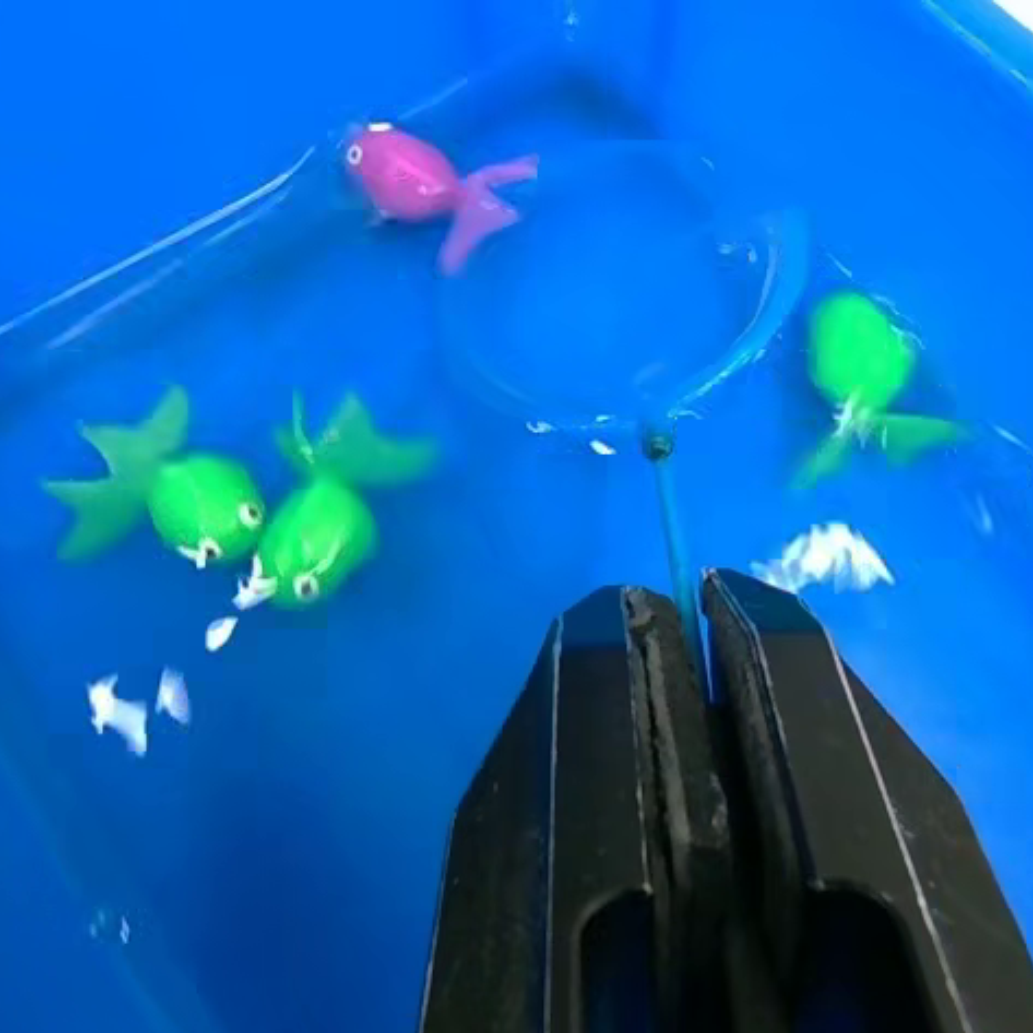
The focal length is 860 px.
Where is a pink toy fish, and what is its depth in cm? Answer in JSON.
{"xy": [405, 175], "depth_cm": 16.2}
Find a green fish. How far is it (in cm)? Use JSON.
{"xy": [202, 501], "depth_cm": 14.1}
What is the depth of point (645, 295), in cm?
16.1
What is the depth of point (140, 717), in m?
0.14
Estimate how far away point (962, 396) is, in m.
0.15
